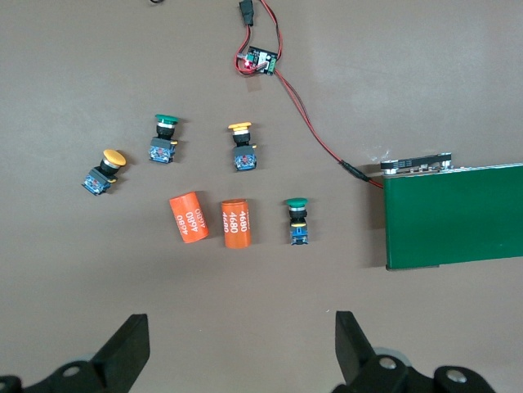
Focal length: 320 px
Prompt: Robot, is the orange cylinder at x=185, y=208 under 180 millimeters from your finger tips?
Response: No

